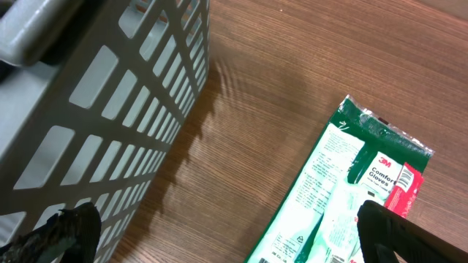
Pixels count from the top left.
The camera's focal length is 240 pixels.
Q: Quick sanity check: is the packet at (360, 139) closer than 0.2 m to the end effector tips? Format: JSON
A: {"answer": false}
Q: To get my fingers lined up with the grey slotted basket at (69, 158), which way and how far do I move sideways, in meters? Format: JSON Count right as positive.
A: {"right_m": -0.080}
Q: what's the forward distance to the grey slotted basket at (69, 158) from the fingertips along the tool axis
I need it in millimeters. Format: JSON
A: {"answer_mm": 26}
